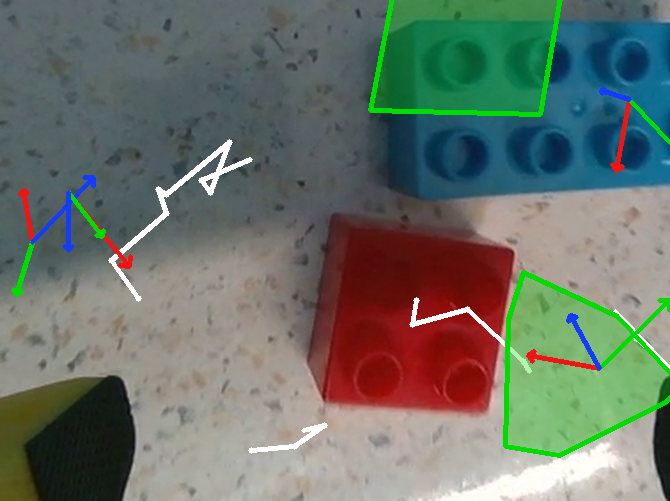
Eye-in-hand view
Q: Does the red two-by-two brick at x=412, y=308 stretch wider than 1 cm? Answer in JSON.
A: {"answer": true}
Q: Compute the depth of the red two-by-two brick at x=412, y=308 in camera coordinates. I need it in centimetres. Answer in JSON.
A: {"answer_cm": 12.1}
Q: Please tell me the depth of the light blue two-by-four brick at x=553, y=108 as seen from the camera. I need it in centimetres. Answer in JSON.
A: {"answer_cm": 12.6}
